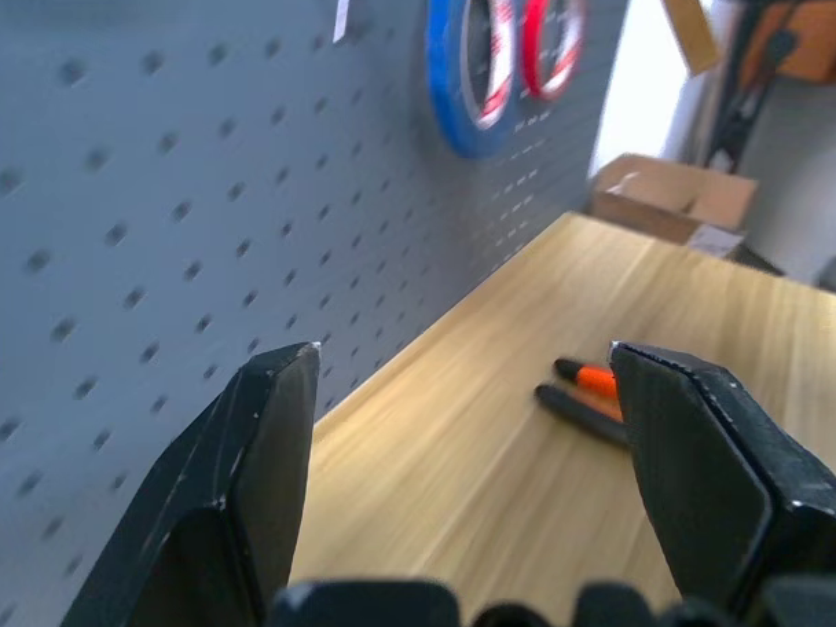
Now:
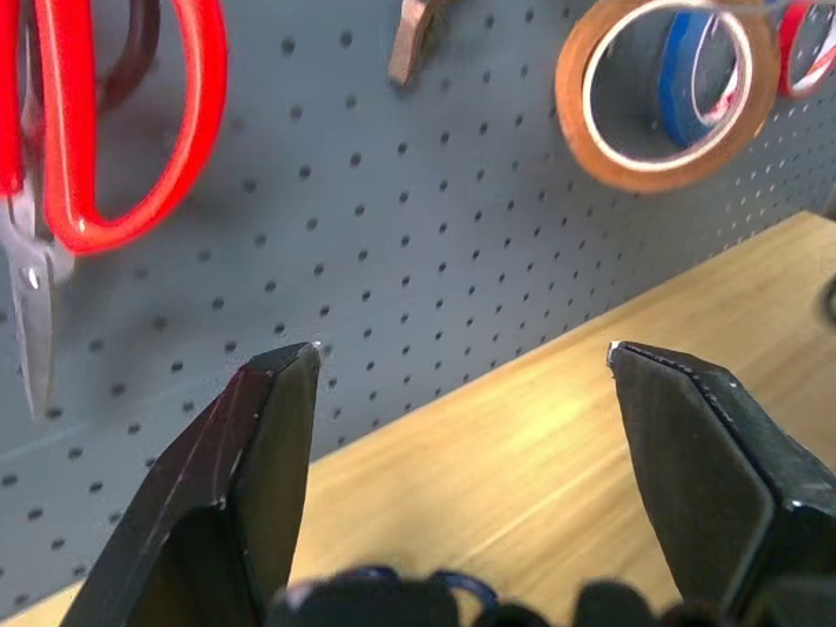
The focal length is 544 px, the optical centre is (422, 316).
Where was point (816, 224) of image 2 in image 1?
[580, 222]
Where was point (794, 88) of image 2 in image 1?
[543, 90]
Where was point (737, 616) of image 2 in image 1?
on the gripper
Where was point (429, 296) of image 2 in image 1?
[149, 397]
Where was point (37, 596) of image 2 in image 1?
out of view
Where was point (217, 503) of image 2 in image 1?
on the gripper
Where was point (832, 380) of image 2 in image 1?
hidden
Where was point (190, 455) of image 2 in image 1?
on the gripper
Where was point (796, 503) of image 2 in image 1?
on the gripper
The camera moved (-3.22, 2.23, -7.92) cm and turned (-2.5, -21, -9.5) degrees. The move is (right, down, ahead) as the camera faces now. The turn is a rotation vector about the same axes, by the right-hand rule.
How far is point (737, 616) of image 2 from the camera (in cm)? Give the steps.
Same point in image 1: it moves with the camera, so can't triangulate
Depth ≈ 6.5 cm
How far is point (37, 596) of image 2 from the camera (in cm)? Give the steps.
Same point in image 1: out of view, so can't triangulate
Depth ≈ 26.9 cm
